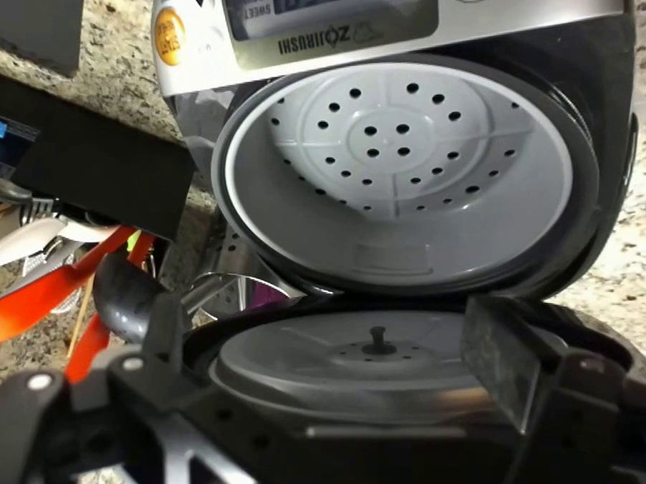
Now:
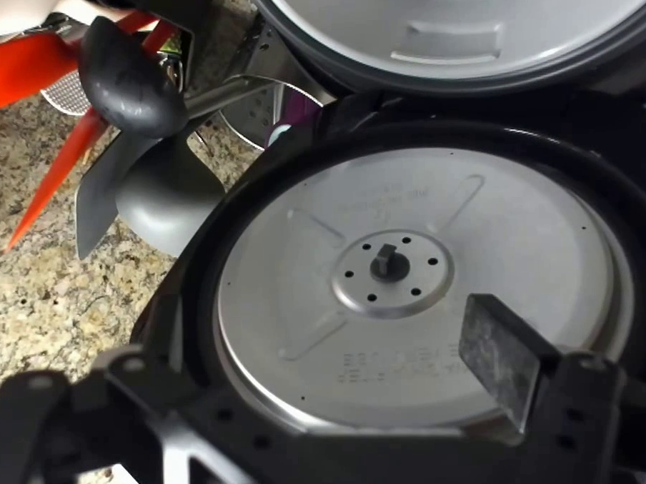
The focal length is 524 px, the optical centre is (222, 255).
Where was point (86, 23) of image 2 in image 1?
[79, 240]
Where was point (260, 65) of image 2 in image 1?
[228, 263]
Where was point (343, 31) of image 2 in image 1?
[309, 251]
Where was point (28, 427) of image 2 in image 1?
on the gripper
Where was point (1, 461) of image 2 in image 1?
on the gripper
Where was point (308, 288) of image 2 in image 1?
hidden
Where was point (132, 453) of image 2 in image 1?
on the gripper
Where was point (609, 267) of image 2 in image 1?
hidden
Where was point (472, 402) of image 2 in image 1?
out of view
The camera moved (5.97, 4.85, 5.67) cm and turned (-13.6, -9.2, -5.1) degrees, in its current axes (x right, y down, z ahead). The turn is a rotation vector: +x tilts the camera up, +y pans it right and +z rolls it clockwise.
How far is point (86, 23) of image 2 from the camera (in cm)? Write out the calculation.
Match in image 1: (79, 240)
Lens distortion: small
Corrected for the turn = (79, 240) rotated by (13.6, 9.2, 5.1) degrees = (170, 105)
Parallax in x = 170 - 86 = 84 px
Pixels from centre = 170 - 222 = -52 px
Depth = (focal length * move right - pixels from centre * move ahead) / parallax = (524 * 5.97 - (-52) * 5.67) / 84 = (3128.28 - (-294.84)) / 84 = 3423.12 / 84 = 40.8 cm
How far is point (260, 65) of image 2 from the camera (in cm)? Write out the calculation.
Match in image 1: (228, 263)
Lens distortion: small
Corrected for the turn = (228, 263) rotated by (13.6, 9.2, 5.1) degrees = (320, 140)
Parallax in y = 140 - 65 = 75 px
Pixels from centre = 140 - 255 = -115 px
Depth = (focal length * move down - pixels from centre * move ahead) / parallax = (524 * 4.85 - (-115) * 5.67) / 75 = (2541.4 - (-652.05)) / 75 = 3193.45 / 75 = 42.6 cm
